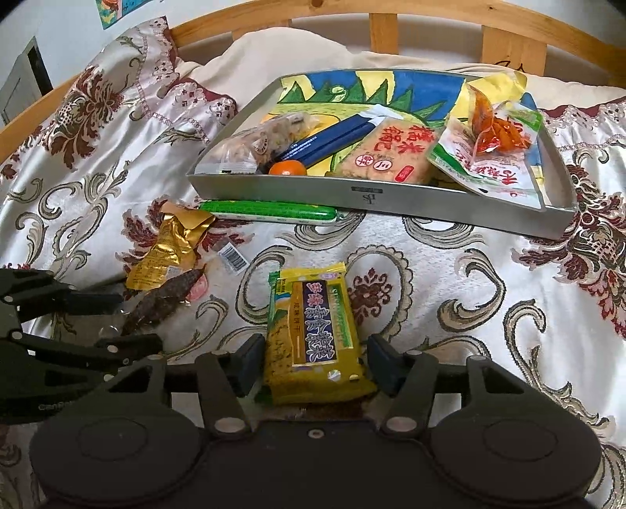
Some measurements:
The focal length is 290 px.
**Question:** For the small orange at (290,166) to reach the yellow cracker pack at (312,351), which vertical direction in the image does it need to move? Return JSON.
**Answer:** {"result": "down"}

**Question:** To get to the metal tray at (442,204), does the yellow cracker pack need to travel up or down in the frame? Return JSON.
**Answer:** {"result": "up"}

**Question:** Estimate the width of the yellow cracker pack: is it above 9 cm? Return JSON.
**Answer:** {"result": false}

**Question:** which way does the metal tray at (442,204) need to move to get to the small orange at (290,166)? left or right? Return JSON.
**Answer:** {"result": "left"}

**Question:** In the photo, is the yellow cracker pack further right or further left than the metal tray at (442,204)? Return JSON.
**Answer:** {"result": "left"}

**Question:** to bring the yellow cracker pack to the small orange at (290,166), closer to camera or farther from camera? Return JSON.
**Answer:** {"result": "farther"}

